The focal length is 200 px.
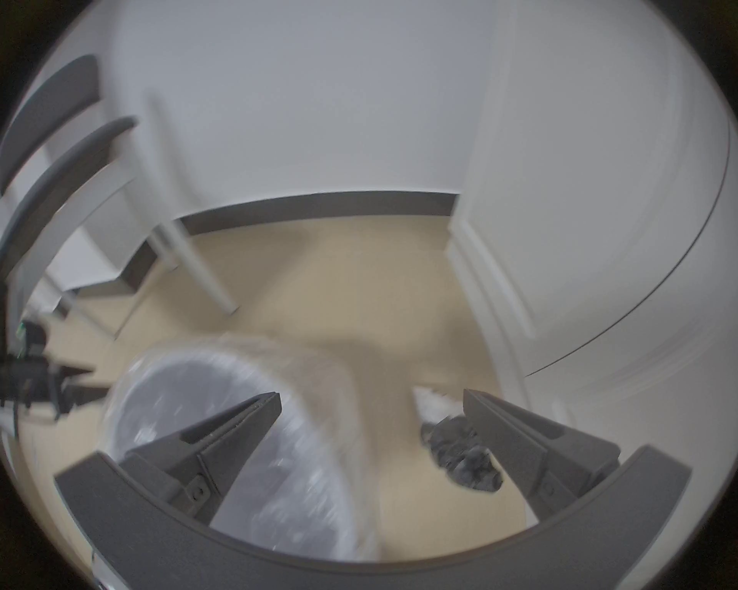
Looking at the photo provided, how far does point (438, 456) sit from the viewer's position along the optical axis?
7.72 inches

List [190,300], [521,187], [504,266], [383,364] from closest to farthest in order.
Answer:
[521,187] < [504,266] < [383,364] < [190,300]

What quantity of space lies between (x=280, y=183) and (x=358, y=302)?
0.457m

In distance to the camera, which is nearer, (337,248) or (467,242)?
(467,242)

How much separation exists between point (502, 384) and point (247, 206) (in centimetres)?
87.1

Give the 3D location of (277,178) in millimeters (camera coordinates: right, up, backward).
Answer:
(-286, 364, -529)

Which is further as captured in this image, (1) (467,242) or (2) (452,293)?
(2) (452,293)

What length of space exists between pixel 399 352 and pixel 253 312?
346 millimetres

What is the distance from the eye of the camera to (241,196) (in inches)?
21.54

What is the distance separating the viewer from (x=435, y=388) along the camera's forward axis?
1.134 feet

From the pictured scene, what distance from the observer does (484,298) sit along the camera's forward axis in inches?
15.24

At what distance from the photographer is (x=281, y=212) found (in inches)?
24.44

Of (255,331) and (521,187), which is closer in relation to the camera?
(521,187)

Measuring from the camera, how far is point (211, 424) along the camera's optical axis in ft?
0.162

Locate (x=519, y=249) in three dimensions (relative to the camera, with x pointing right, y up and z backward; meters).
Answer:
(0.238, 0.074, -0.266)

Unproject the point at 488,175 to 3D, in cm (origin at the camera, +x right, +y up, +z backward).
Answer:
(22.5, 22.7, -30.4)

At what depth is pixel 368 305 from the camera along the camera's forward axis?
452mm

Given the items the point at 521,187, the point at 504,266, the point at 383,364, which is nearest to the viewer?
the point at 521,187

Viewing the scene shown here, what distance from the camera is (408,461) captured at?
269mm

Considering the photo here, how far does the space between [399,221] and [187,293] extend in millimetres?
712

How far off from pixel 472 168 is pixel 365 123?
0.311 meters

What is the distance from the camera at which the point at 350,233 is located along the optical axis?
60.8 centimetres

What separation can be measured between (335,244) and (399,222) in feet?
0.786
